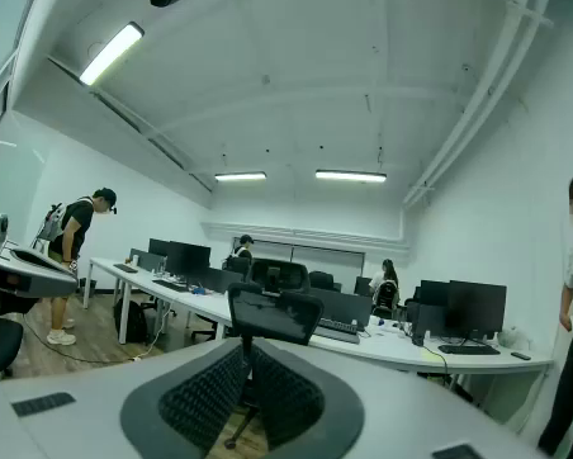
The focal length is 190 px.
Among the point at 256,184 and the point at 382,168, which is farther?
the point at 256,184

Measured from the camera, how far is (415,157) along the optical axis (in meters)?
3.37

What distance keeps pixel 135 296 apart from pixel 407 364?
424.0cm

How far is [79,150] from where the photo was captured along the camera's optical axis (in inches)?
77.98

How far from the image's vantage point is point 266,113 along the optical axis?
2940 mm

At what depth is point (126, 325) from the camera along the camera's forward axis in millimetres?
1430

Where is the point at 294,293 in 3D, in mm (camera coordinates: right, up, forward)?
(47, -318, 933)

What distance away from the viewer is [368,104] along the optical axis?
2462mm

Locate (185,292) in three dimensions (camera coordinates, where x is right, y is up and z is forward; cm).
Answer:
(-91.4, -58.2, 153.9)

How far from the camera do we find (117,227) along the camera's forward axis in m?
2.79

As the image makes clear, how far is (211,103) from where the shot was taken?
8.945 ft

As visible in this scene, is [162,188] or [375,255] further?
[375,255]

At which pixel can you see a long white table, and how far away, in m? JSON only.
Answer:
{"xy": [384, 345], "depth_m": 1.070}

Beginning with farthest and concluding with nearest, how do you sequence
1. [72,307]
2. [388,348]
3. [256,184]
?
[256,184] → [72,307] → [388,348]

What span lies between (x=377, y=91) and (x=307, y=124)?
1.26m

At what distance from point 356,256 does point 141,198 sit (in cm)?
514.8

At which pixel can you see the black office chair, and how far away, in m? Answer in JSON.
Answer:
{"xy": [270, 315], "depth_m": 0.962}

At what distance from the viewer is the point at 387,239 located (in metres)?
4.12

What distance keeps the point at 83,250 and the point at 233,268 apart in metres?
2.73
